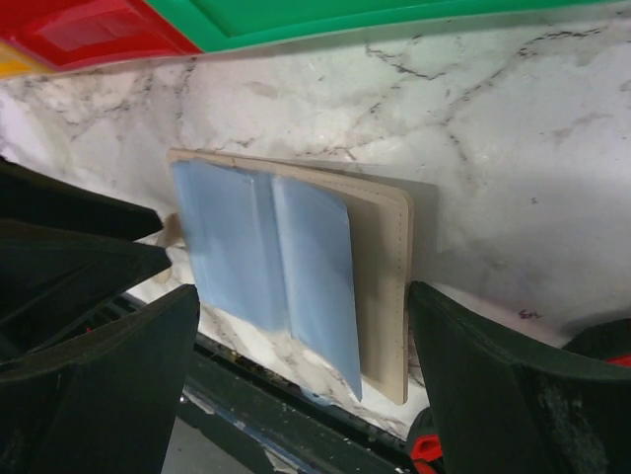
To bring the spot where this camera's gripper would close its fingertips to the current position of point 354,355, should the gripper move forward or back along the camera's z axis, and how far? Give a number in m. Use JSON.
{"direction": "forward", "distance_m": 0.022}

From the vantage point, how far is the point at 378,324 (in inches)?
6.65

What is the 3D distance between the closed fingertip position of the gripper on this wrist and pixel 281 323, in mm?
73

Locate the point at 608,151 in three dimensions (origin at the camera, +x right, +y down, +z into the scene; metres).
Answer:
(0.082, -0.025, 0.107)

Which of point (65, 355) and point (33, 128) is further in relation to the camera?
point (33, 128)

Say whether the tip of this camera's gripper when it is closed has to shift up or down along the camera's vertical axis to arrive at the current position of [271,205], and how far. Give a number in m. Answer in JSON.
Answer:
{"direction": "up", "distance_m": 0.035}

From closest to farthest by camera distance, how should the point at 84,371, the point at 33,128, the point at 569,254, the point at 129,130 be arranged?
the point at 84,371
the point at 569,254
the point at 129,130
the point at 33,128

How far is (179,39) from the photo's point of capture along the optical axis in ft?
0.431

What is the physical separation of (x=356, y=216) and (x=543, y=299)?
0.074 m

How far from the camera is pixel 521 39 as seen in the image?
0.356 ft

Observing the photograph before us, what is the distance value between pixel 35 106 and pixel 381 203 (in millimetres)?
312

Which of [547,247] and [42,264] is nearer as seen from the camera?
[547,247]

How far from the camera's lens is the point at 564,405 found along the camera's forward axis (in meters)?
0.056

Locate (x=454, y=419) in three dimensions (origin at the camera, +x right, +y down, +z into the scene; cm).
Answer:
(3.6, 4.7, 10.1)

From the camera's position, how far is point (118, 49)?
159mm

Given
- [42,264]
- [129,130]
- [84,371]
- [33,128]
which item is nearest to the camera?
[84,371]

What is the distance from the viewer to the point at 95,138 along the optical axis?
0.273 m

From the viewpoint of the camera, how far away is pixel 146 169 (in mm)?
251

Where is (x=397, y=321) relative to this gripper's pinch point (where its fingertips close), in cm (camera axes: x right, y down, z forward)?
(3.9, 1.5, 1.2)

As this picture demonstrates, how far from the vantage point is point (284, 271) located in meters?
0.197

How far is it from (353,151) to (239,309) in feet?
0.399

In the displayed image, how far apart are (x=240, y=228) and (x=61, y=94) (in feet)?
0.625

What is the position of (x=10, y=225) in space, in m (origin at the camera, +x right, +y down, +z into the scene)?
(-0.132, -0.006, 0.164)

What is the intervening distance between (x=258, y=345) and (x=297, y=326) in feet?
0.223

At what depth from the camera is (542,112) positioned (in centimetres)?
11.3

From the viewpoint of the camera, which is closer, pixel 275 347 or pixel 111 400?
pixel 111 400
